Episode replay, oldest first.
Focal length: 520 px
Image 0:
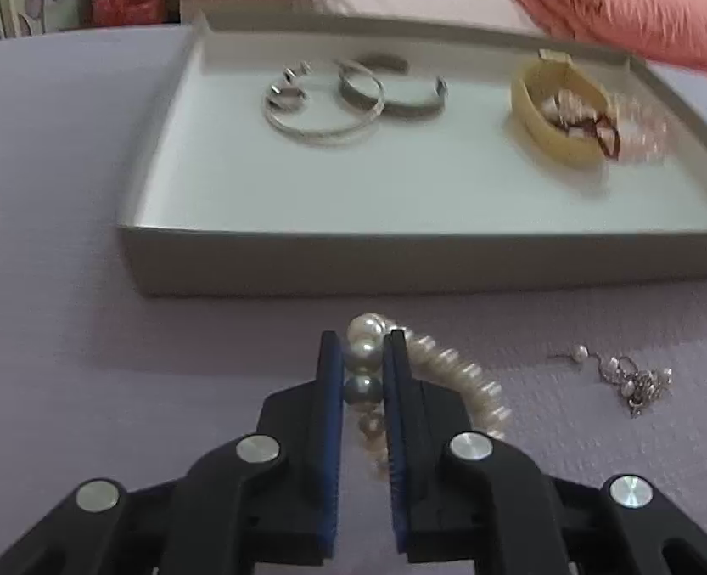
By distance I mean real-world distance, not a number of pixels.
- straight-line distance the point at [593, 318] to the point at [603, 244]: 0.034 m
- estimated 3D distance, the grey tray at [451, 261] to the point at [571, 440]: 0.079 m
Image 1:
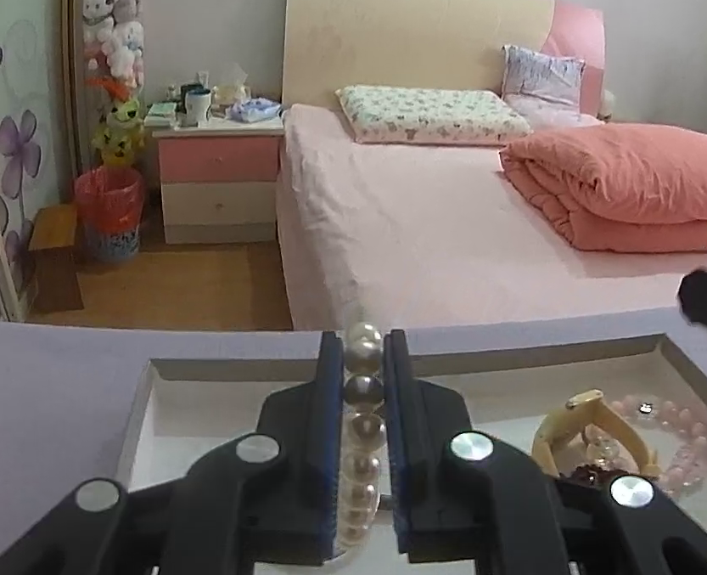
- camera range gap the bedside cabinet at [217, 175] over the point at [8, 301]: 0.471 m
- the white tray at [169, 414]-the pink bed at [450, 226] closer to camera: the white tray
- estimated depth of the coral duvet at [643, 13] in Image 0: 0.991 m
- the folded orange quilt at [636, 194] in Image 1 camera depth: 1.072 m
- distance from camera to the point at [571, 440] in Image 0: 0.168 m
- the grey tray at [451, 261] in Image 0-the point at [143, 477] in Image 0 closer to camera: the point at [143, 477] in Image 0
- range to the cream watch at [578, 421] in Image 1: 0.250 m
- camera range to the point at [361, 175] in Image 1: 1.447 m
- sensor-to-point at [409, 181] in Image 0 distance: 0.253 m
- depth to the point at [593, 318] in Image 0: 0.205 m
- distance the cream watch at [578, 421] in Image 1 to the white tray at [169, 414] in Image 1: 0.215 m
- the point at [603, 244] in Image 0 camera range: 0.191 m
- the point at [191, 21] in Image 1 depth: 1.802 m
